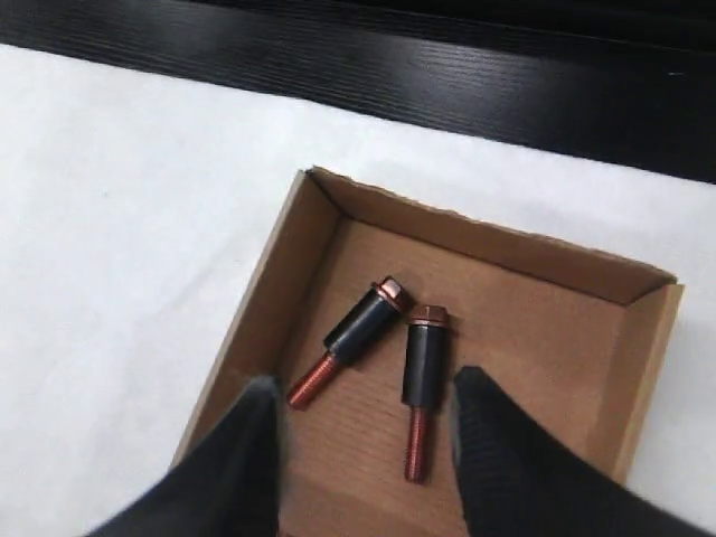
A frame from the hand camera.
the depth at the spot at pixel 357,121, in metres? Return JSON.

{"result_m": 0.278}

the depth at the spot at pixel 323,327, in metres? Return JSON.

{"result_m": 0.256}

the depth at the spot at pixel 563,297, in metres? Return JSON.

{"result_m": 0.239}

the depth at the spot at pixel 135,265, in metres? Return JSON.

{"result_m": 0.281}

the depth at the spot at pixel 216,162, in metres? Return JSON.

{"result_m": 0.288}

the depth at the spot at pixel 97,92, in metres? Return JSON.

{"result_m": 0.312}

